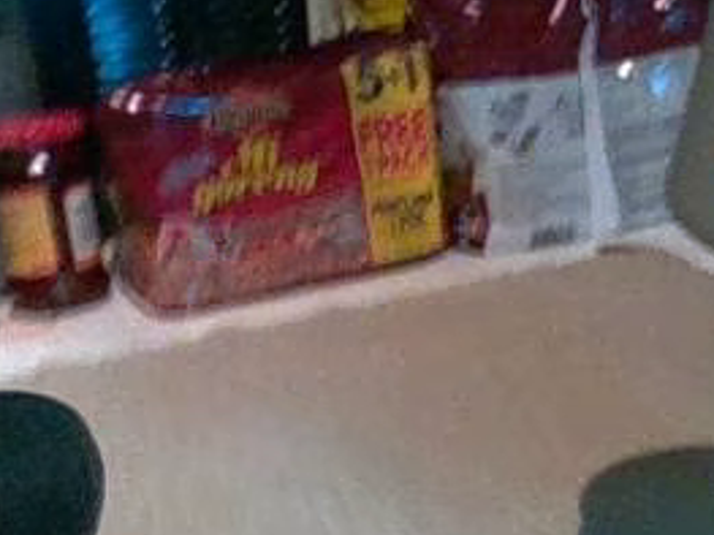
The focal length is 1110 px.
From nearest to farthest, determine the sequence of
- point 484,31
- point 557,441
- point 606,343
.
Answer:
1. point 557,441
2. point 606,343
3. point 484,31

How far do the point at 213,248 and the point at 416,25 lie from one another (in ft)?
0.57

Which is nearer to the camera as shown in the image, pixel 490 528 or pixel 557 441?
pixel 490 528

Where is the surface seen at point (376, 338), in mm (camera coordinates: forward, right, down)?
(509, 9, 33)

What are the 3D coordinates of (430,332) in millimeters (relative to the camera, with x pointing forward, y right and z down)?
(509, 34, 31)

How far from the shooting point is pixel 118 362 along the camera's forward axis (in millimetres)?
520

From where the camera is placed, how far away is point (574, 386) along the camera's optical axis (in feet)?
1.38

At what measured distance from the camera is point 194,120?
1.886 feet

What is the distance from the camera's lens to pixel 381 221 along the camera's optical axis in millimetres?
614

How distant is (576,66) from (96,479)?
0.55 meters

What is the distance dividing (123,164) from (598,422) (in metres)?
0.30

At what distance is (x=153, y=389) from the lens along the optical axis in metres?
0.47

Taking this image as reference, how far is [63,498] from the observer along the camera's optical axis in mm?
92

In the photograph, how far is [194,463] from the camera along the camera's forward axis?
1.289 ft

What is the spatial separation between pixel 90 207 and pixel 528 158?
245 mm

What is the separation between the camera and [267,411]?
437 mm

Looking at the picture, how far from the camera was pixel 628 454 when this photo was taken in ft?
1.18

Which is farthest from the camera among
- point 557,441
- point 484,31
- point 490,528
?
point 484,31

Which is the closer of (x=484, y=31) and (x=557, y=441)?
(x=557, y=441)

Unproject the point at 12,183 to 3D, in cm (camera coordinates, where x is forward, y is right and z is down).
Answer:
(60.3, -18.9, -4.5)

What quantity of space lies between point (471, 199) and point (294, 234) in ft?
0.34

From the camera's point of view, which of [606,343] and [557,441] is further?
[606,343]

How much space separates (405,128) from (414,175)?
0.03m
